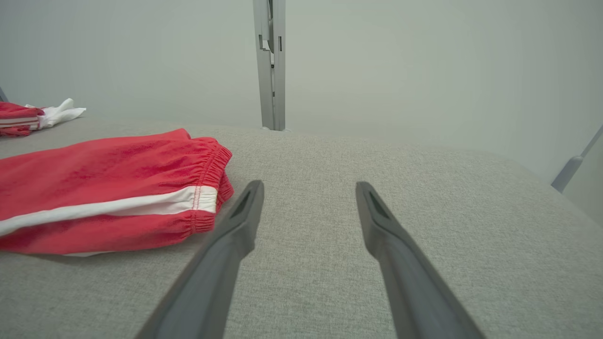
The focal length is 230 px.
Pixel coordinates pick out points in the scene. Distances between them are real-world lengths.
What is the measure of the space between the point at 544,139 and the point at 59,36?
150.1cm

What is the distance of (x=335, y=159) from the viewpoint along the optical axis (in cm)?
34.4

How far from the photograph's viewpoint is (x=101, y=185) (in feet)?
0.71

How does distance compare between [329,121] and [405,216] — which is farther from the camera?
[329,121]

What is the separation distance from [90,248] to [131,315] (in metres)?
0.07

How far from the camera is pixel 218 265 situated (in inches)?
2.66

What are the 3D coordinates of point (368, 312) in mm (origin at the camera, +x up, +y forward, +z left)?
(-108, 173, -50)

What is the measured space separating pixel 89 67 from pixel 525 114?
4.319 ft

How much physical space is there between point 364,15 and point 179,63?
1.728 ft

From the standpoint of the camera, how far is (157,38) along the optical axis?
639mm

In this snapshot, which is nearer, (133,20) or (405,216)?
(405,216)

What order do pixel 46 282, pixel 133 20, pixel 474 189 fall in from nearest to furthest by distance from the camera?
pixel 46 282
pixel 474 189
pixel 133 20

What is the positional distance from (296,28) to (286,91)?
0.543ft

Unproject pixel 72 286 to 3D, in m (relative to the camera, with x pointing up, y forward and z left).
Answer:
(-0.095, 0.178, 0.184)

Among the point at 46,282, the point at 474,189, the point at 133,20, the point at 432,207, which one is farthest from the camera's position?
the point at 133,20

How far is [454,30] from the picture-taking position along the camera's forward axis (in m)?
0.56

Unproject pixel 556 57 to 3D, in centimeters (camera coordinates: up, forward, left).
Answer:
(28.6, 56.4, -65.4)

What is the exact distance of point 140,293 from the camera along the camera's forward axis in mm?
177

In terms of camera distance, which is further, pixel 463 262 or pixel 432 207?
pixel 432 207

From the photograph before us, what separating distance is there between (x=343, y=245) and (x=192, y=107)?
702mm

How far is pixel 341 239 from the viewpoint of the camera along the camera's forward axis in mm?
223

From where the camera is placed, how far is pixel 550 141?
26.85 inches

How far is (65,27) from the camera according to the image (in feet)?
2.11
